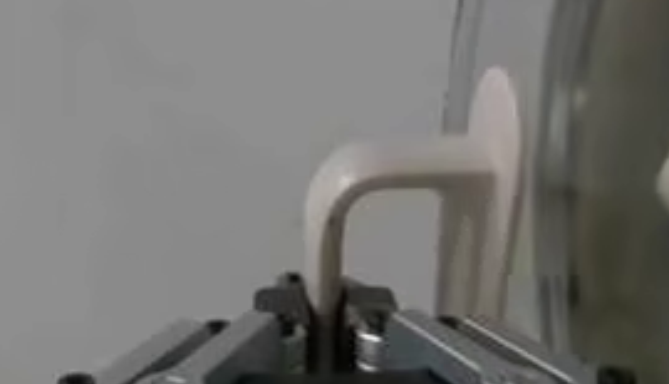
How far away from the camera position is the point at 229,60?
1.668 feet

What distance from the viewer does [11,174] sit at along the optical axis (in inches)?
20.29

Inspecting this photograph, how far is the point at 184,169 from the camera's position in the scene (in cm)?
52.4

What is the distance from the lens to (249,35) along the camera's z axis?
50.6 centimetres

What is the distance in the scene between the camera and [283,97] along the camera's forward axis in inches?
20.34

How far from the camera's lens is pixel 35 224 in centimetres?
52.6

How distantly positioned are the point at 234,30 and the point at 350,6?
0.074 m

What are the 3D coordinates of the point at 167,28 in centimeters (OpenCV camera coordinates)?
(-10.6, -10.3, 50.1)

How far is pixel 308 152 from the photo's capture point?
525 millimetres

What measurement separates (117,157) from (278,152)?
10.4cm

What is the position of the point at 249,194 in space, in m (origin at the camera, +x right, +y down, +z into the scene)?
(-0.056, 0.001, 0.531)

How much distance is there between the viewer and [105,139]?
1.692ft

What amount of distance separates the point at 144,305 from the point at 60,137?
0.408 feet

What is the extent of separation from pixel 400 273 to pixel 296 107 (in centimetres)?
12.8

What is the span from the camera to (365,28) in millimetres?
509

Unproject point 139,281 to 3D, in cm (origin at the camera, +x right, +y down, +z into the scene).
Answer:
(-12.9, 5.8, 54.0)
